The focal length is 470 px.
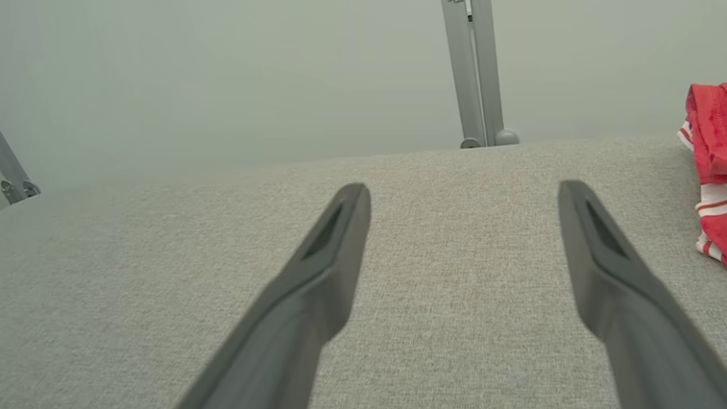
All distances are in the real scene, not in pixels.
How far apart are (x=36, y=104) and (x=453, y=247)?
927 mm

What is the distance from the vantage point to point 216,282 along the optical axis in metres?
0.364

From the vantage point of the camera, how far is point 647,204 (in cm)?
31.2

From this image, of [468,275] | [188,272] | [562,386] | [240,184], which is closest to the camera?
[562,386]

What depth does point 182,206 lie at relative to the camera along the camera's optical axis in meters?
0.490

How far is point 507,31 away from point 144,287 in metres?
0.509

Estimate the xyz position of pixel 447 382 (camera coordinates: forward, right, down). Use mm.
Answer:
(241, 42, 89)

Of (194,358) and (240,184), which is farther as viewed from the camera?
(240,184)

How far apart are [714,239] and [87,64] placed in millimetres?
937

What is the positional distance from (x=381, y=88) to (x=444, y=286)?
0.474 m

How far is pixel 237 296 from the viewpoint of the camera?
0.344 metres

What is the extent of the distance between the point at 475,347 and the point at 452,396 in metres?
0.031

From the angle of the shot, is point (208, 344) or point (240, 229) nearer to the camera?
point (208, 344)

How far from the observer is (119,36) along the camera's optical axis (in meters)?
0.801

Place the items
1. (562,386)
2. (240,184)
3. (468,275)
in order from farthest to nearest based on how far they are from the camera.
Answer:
(240,184) → (468,275) → (562,386)

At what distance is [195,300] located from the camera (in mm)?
353

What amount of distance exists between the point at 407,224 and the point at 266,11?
48.1cm

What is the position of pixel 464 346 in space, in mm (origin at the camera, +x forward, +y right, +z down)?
(255, 54, 76)

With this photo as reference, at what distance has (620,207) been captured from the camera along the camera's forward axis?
0.315m

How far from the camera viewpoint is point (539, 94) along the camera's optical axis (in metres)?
0.636

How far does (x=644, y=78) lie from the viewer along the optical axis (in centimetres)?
57.1

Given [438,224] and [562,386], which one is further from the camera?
[438,224]

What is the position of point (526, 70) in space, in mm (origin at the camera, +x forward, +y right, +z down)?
(622, 227, -187)
